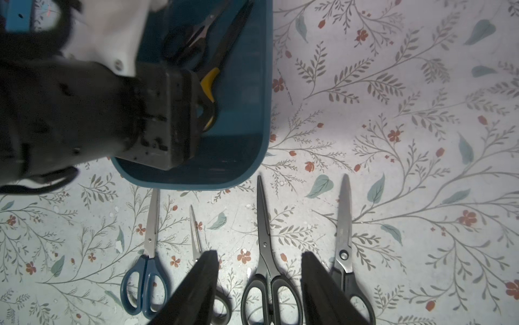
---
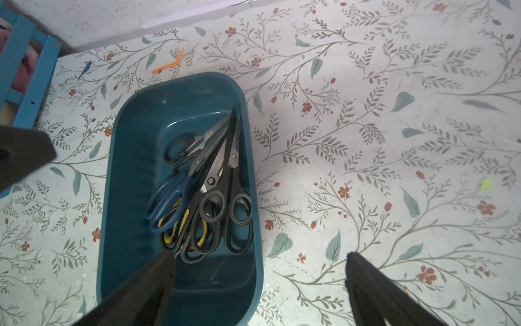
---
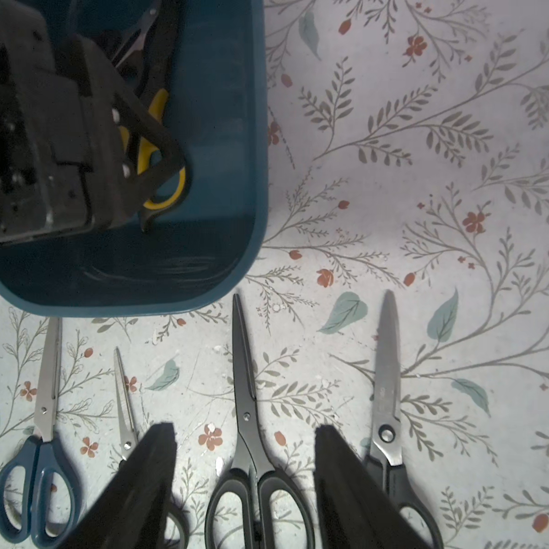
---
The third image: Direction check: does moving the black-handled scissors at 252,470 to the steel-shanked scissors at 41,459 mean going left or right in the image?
Left
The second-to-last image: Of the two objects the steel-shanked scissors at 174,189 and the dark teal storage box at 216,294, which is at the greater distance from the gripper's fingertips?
The steel-shanked scissors
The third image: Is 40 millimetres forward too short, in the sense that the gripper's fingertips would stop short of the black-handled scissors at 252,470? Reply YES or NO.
YES
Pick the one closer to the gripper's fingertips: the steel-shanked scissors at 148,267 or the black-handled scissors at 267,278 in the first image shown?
The black-handled scissors
